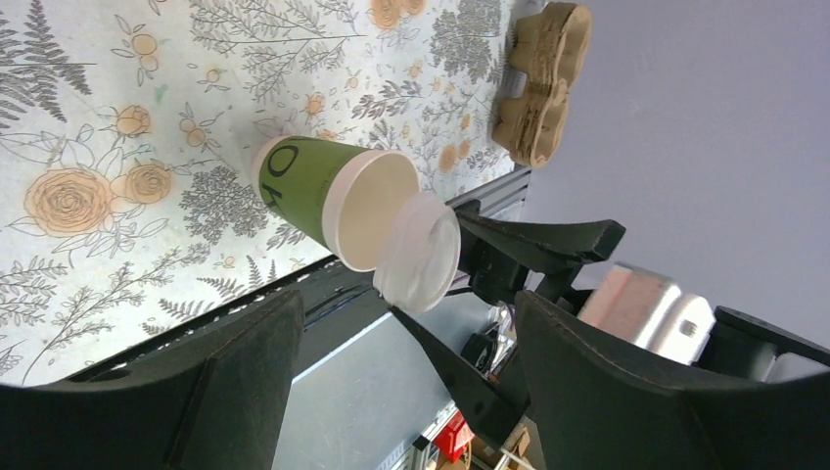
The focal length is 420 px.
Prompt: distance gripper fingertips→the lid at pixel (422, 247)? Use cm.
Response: 10.7 cm away.

